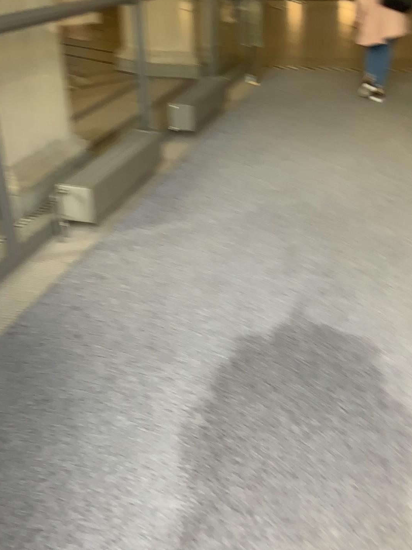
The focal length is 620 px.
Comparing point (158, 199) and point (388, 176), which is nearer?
point (158, 199)

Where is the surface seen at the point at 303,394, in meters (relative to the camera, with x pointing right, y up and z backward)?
(0.36, -0.44, -2.27)

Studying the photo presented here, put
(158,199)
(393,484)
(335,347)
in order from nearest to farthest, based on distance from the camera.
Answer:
(393,484), (335,347), (158,199)

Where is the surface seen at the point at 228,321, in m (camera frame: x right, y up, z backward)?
(0.10, -0.21, -2.72)

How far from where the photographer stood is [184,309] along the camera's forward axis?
9.23 ft

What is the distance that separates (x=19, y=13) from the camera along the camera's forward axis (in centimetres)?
299

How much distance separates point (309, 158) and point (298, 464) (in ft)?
10.4

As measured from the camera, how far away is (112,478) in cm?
194

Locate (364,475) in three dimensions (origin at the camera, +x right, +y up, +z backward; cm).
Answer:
(50, -63, -191)

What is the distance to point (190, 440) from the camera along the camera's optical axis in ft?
6.81

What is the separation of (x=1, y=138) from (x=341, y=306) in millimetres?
2243

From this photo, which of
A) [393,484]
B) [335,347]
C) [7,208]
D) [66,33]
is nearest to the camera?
[393,484]

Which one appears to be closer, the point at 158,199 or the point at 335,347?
the point at 335,347

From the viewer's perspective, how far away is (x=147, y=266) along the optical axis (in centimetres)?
320

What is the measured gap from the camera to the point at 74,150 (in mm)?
4509

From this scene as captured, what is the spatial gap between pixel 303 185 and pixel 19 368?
8.10 feet

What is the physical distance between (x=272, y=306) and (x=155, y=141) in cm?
198

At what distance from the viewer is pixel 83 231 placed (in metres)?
3.57

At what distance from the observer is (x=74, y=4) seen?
3384 mm

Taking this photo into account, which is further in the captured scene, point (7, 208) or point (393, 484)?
point (7, 208)

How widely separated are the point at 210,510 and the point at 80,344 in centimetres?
102

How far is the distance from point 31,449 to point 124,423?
315mm

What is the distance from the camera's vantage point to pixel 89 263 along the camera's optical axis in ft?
10.6
